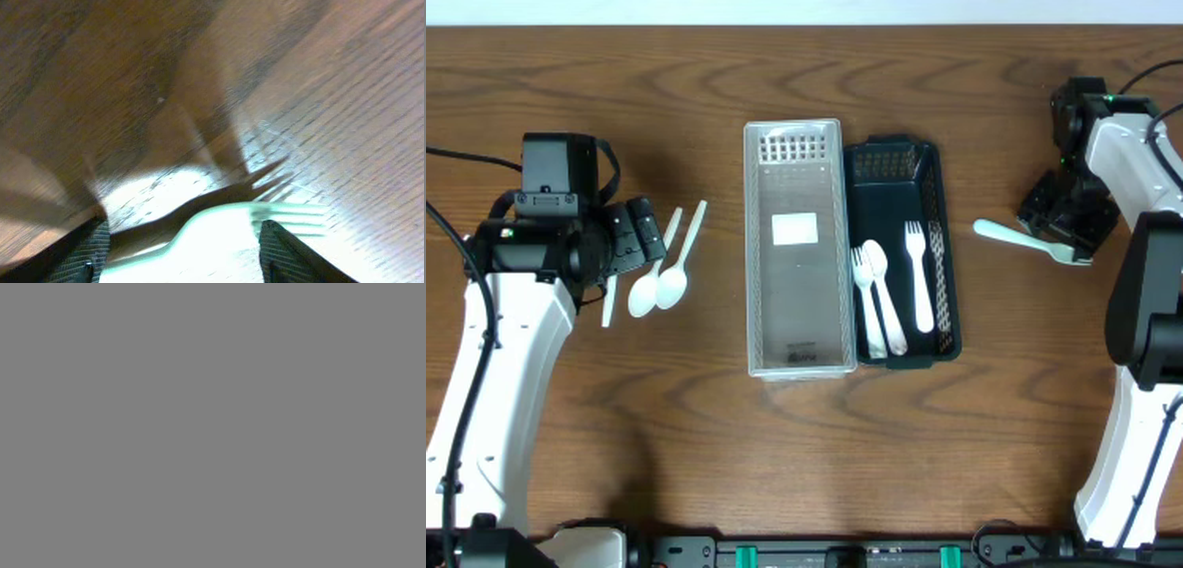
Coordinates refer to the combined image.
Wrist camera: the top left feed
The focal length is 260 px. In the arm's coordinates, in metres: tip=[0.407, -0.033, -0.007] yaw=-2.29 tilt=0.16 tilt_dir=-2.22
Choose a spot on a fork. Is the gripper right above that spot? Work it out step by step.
Fork: at (225, 233)
Spot straight below the gripper: (178, 225)
Offset right in the image ≈ 0.019 m
Offset up in the image ≈ -0.006 m
Image right, in the arm's axes = (cos(yaw), sin(yaw)) = (cos(-2.29), sin(-2.29)) = (-0.659, -0.752)
Image up, in the arm's axes = (-sin(yaw), cos(yaw)) = (0.752, -0.659)
Move = offset right * image right + offset up * image up = 0.019 * (-0.659, -0.752) + (-0.006) * (0.752, -0.659) = (-0.017, -0.010) m
Goal = tip + move = (0.407, -0.033) + (-0.017, -0.010) = (0.390, -0.043) m
Distance to move = sqrt((-0.017)^2 + (-0.010)^2) = 0.01972 m
Lined up (within 0.02 m)? 0.01972 < 0.02, so yes
